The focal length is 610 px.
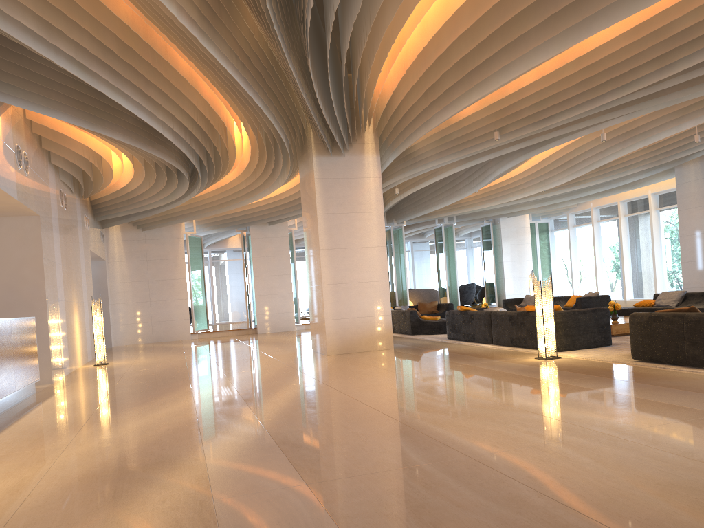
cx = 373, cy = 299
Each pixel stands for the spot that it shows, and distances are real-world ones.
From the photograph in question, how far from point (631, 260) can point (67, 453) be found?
751 inches

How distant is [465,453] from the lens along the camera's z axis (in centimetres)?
376

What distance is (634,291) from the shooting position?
788 inches

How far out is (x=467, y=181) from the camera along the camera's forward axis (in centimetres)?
1556

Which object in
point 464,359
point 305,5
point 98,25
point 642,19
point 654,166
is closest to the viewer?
point 305,5

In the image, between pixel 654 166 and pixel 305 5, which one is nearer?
pixel 305 5

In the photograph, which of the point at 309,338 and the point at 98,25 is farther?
the point at 309,338

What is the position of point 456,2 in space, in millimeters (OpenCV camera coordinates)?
(866, -3094, 6355)

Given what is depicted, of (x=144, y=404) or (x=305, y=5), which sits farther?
(x=144, y=404)

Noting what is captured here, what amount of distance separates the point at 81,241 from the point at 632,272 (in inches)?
645

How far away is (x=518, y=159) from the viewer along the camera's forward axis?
12573mm

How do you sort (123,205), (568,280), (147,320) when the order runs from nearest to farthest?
(123,205) < (147,320) < (568,280)

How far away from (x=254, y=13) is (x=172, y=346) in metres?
12.0

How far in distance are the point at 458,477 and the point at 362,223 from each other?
8055 mm

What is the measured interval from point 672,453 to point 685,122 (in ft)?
29.7

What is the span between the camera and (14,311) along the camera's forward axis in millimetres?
9273

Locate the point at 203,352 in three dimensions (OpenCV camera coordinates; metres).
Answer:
(-3.80, 1.19, 13.65)

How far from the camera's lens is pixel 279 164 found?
12222 mm

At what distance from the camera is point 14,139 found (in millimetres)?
8167

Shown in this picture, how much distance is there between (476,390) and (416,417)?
1296mm

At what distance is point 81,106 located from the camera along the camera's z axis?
788cm

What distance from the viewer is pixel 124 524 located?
2.94m

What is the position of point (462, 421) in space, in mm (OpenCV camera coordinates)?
(681, 936, 4655)
